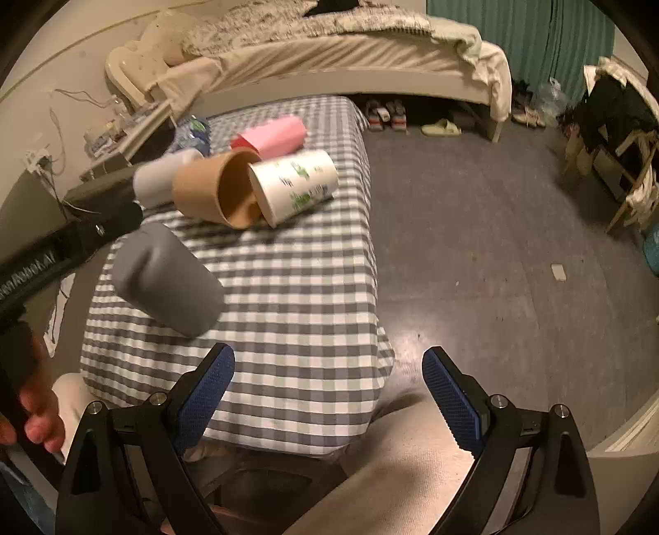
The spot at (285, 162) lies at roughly 23.2 cm from the camera.
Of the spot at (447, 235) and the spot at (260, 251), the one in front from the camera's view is the spot at (260, 251).
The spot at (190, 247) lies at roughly 27.6 cm from the camera.
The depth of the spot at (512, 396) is 55.8 cm.
